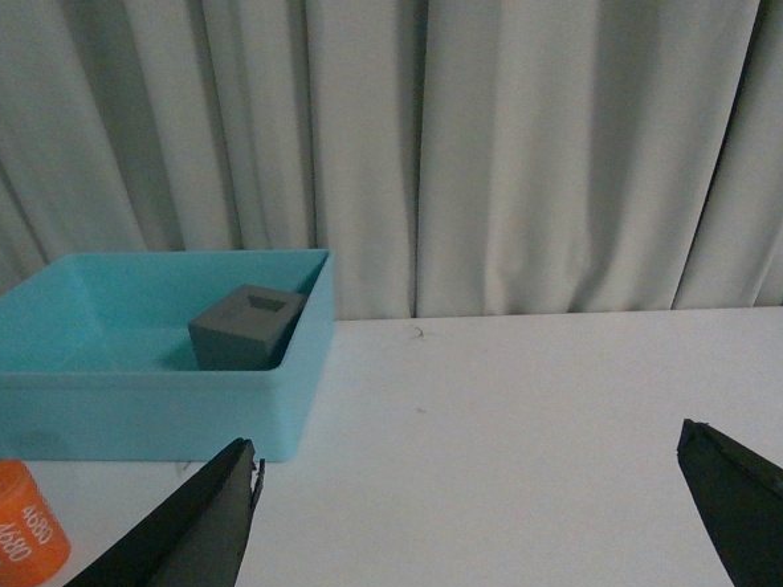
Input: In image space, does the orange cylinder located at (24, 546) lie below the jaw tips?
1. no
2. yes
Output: 2.
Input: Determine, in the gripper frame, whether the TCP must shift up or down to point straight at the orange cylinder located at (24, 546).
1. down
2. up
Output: 1.
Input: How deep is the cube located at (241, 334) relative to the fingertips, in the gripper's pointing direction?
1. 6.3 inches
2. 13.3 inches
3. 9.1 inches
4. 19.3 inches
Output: 2.
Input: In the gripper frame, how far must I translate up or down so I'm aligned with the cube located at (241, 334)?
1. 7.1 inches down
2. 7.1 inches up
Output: 1.
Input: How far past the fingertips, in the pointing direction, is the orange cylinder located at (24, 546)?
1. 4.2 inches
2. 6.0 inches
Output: 2.
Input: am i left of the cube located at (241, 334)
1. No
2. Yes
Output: 1.
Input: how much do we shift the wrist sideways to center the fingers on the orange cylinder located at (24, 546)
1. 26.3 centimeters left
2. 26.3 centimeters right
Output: 1.
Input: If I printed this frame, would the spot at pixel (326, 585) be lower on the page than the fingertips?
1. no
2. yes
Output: 2.
